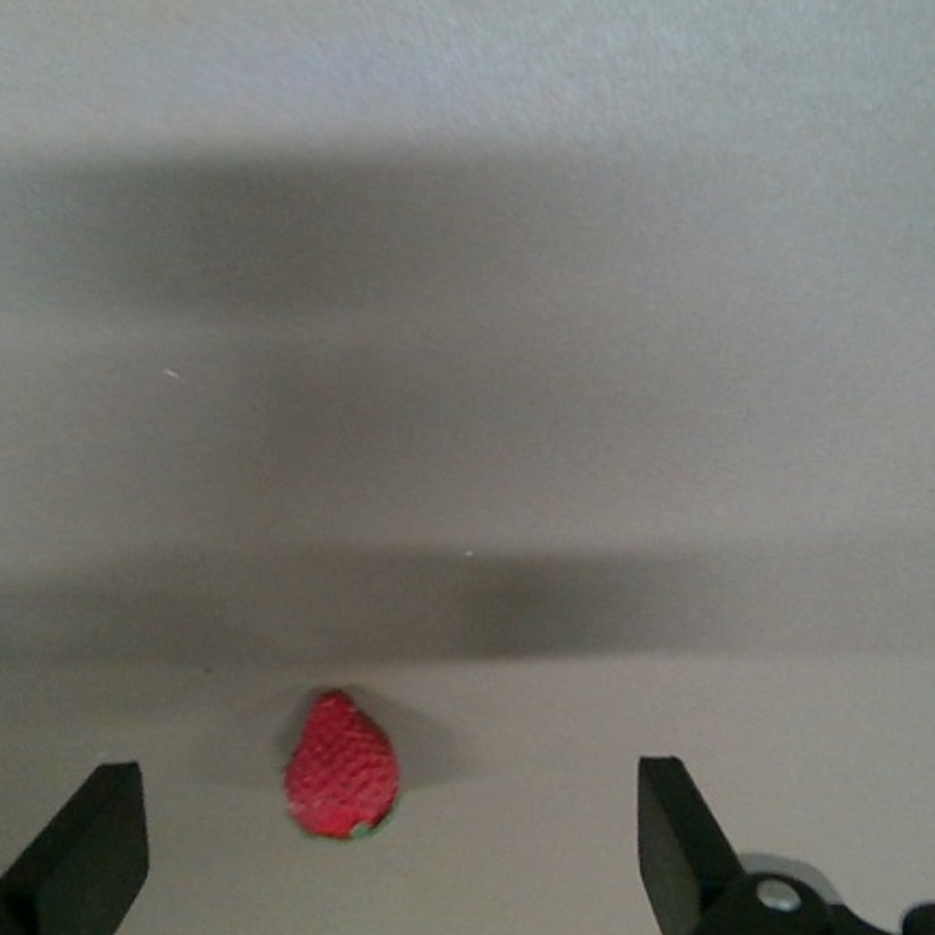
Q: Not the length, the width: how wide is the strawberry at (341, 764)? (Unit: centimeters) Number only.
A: 3.0
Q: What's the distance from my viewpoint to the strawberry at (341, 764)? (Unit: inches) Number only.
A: 8.7
